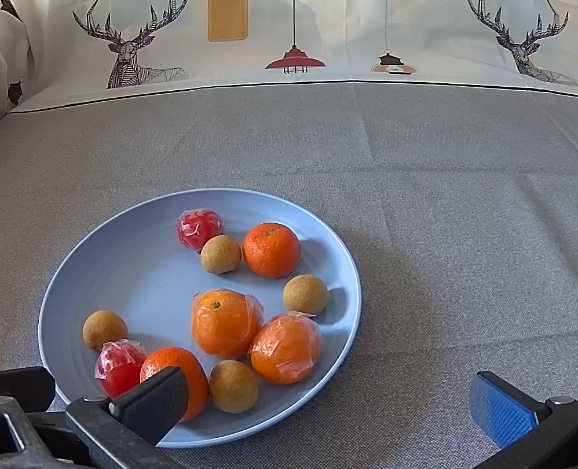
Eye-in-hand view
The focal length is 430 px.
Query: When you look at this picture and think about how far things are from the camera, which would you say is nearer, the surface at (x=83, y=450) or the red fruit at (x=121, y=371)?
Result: the surface at (x=83, y=450)
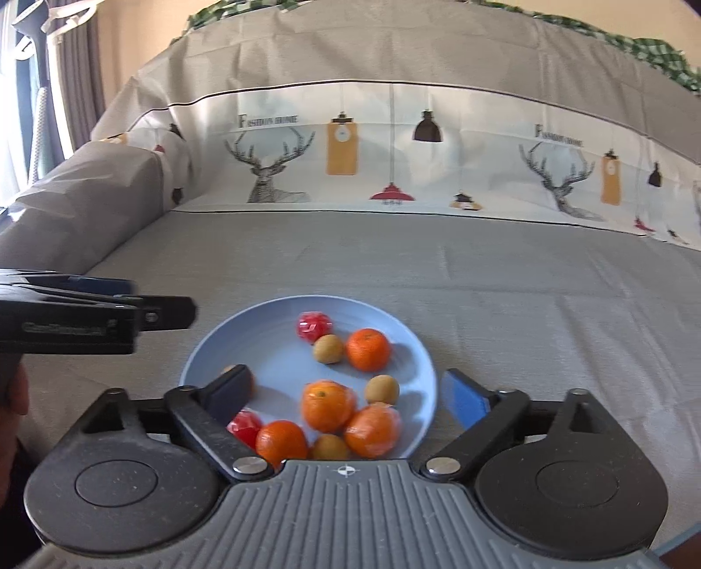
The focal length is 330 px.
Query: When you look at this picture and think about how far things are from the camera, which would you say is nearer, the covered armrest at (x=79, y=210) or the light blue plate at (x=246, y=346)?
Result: the light blue plate
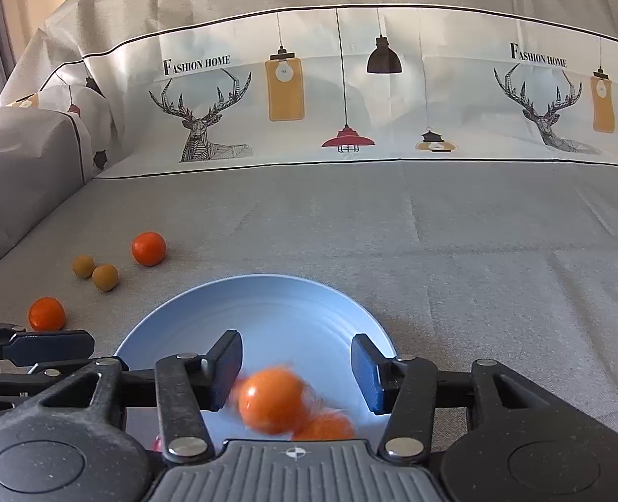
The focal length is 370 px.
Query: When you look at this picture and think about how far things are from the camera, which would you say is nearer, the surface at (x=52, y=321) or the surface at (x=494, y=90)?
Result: the surface at (x=52, y=321)
